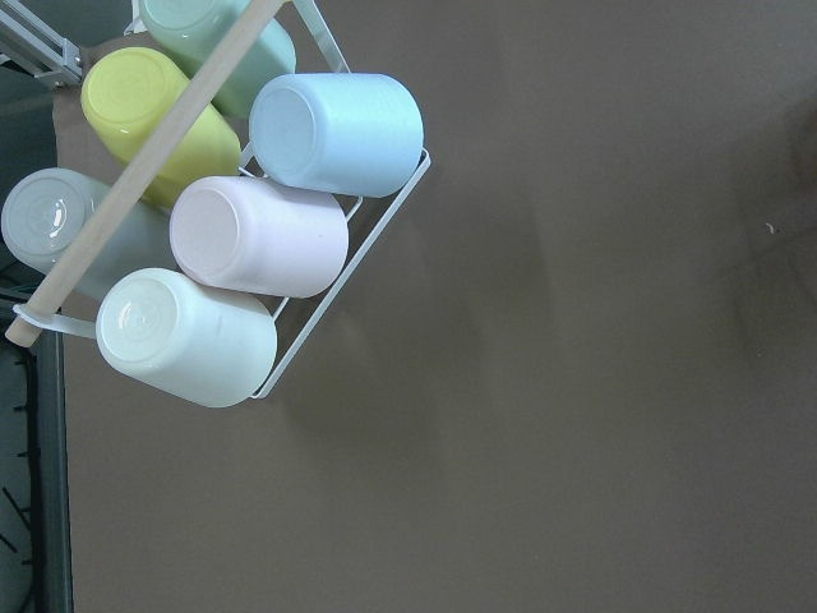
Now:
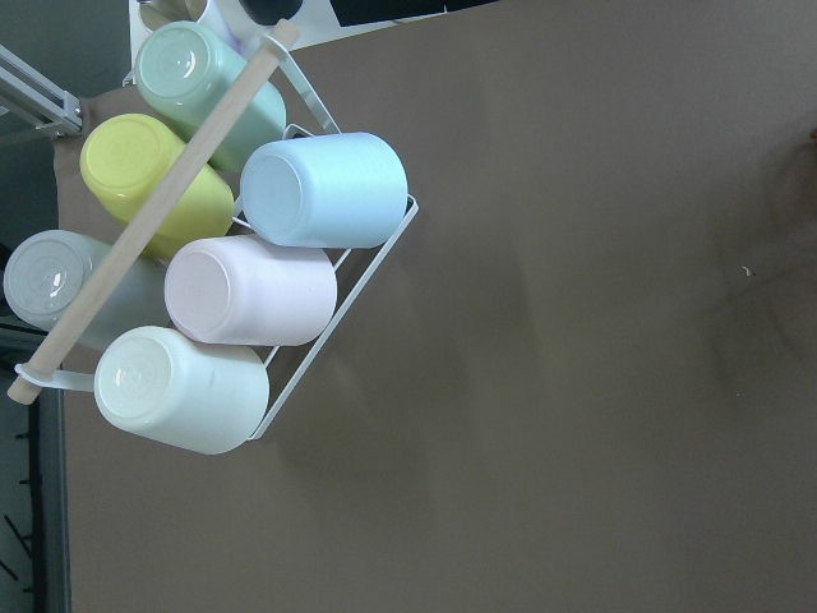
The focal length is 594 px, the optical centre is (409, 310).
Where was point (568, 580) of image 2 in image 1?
[581, 542]
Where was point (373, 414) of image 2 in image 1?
[382, 373]
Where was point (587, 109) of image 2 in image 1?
[608, 60]
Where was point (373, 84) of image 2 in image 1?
[385, 34]
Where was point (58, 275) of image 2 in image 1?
[58, 214]
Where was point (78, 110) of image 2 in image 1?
[78, 59]
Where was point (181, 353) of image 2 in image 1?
[188, 295]
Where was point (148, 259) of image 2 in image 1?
[150, 206]
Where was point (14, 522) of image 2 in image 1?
[13, 495]
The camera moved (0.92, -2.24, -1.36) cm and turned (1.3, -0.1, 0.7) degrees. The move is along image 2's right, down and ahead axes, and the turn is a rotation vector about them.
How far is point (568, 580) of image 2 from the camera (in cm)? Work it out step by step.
Same point in image 1: (581, 542)
Lens distortion: small
Corrected for the turn = (581, 542) rotated by (-1.3, 0.1, -0.7) degrees = (587, 556)
Parallax in y = 556 - 580 = -24 px
Pixels from centre = 556 - 310 = 246 px
Depth = (focal length · move down - pixels from centre · move ahead) / parallax = (594 · (-2.24) - 246 · (-1.36)) / (-24) = (-1330.56 - (-334.56)) / (-24) = -996 / (-24) = 41.5 cm
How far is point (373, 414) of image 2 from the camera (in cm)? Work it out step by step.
Same point in image 1: (382, 373)
Lens distortion: small
Corrected for the turn = (382, 373) rotated by (-1.3, 0.1, -0.7) degrees = (384, 387)
Parallax in y = 387 - 414 = -27 px
Pixels from centre = 387 - 310 = 77 px
Depth = (focal length · move down - pixels from centre · move ahead) / parallax = (594 · (-2.24) - 77 · (-1.36)) / (-27) = (-1330.56 - (-104.72)) / (-27) = -1225.84 / (-27) = 45.4 cm
